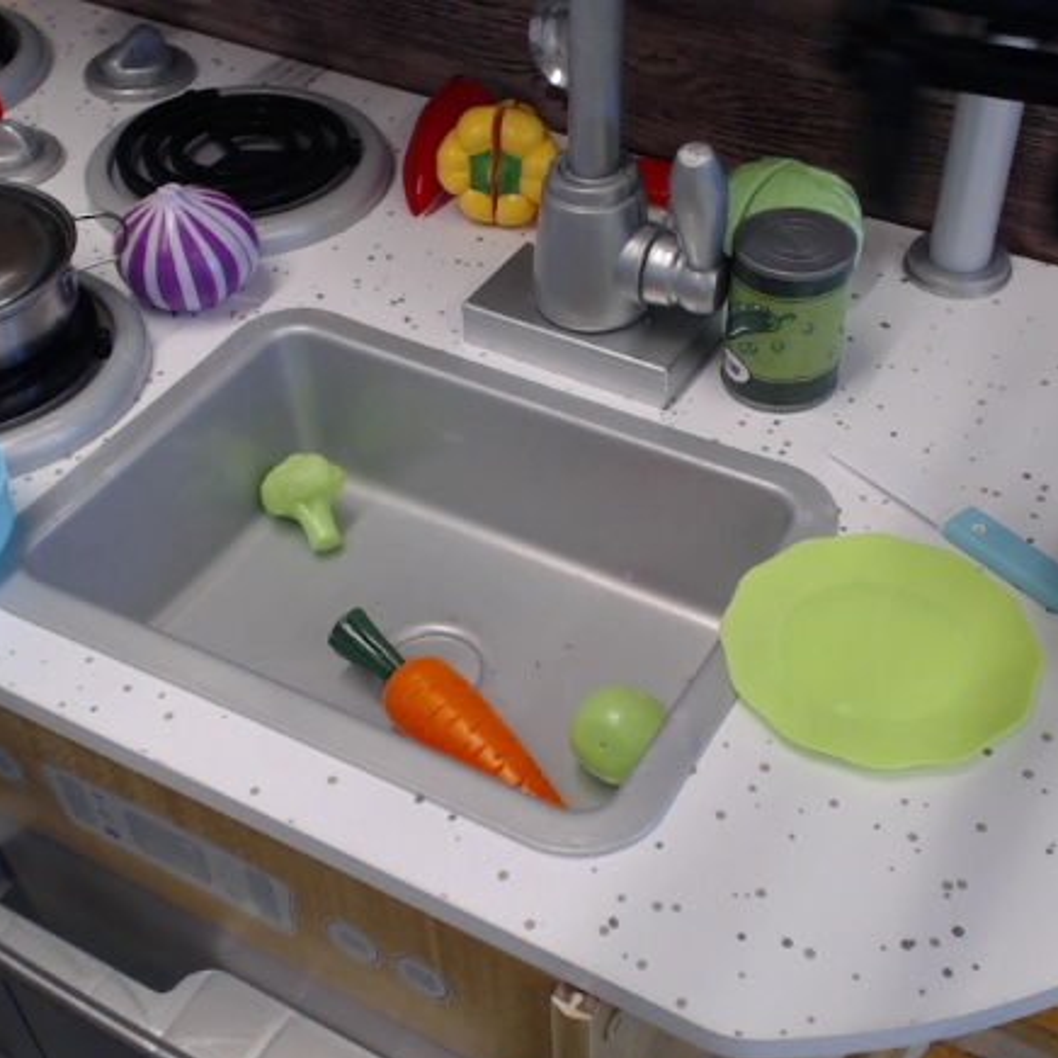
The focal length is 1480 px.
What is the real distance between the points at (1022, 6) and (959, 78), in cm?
2.9
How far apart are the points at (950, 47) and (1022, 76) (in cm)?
2.1
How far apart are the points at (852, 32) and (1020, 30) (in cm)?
4.3
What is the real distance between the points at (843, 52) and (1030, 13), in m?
0.048
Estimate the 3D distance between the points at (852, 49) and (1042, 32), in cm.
4.8
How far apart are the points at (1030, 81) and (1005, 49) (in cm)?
1.1
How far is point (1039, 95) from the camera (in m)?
0.390
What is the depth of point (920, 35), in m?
0.389
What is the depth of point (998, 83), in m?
0.389
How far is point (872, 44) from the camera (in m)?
0.385
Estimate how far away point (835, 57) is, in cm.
38.9
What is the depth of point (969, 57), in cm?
38.5
